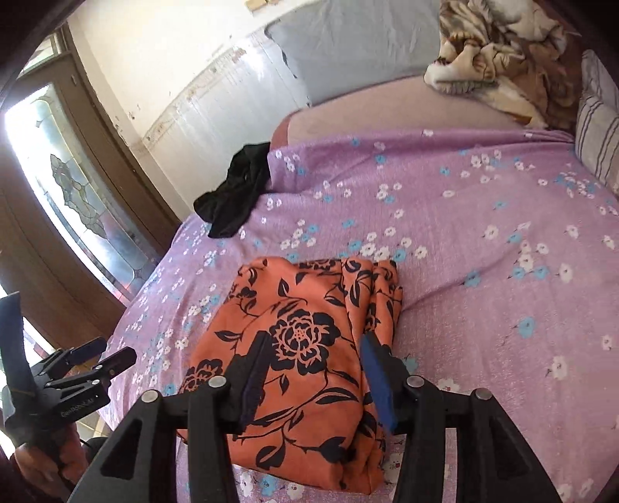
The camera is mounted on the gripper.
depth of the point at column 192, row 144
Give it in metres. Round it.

0.91 m

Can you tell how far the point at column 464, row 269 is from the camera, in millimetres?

238 mm

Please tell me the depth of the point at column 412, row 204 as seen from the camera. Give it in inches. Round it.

14 in

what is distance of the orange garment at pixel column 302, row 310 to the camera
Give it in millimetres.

231 mm

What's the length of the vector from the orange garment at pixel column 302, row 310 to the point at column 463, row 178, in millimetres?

382 mm

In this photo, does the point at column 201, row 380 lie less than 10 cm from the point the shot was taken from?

Nope

